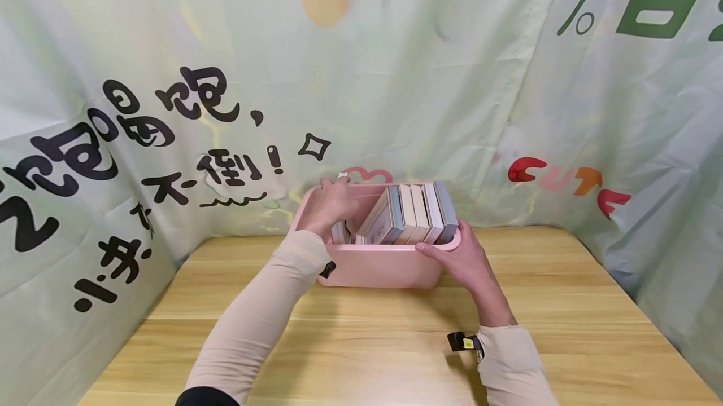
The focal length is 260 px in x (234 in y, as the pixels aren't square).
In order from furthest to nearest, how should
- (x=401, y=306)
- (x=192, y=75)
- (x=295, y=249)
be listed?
(x=401, y=306) → (x=192, y=75) → (x=295, y=249)

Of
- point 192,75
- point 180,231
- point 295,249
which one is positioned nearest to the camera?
point 295,249

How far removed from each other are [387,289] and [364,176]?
28.7cm

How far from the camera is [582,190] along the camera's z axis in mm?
572

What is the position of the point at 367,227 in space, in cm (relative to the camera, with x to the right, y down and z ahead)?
(2.6, 6.6, 64.7)

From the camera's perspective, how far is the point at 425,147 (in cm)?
54.9

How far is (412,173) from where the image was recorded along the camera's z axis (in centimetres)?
60.4

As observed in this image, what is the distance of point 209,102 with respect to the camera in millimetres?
489

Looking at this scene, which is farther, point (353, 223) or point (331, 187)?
point (353, 223)

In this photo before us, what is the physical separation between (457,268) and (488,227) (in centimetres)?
35.9

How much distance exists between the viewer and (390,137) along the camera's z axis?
0.533 metres

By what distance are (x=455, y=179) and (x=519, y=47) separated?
0.284 metres

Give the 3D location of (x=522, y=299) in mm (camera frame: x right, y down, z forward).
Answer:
(326, 212, 521)

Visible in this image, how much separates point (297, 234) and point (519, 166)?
506 millimetres

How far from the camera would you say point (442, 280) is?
564 mm

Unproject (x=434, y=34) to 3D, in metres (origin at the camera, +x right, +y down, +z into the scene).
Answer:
(0.117, -0.283, 0.400)

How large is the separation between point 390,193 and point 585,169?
0.395 metres

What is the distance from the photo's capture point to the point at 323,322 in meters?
0.521

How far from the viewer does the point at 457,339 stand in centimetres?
40.7

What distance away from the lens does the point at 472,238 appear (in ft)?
1.469

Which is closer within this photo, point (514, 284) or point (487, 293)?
point (487, 293)

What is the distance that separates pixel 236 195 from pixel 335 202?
0.330m

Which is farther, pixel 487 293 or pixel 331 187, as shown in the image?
pixel 331 187
